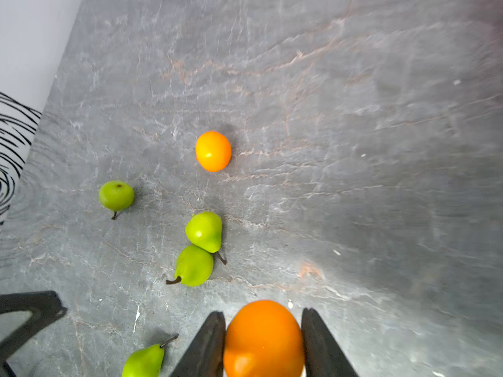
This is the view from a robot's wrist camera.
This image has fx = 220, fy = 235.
<question>Which direction should the gripper move sideways to give the orange at (213, 150) a wide berth?</question>
<answer>right</answer>
<question>Up or down in the image: which way must the green pear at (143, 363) move to reach the orange at (213, 150)?</question>
<answer>up</answer>
<question>Along the image's horizontal axis, which side of the jaws does the green pear fall on?</question>
<answer>left</answer>
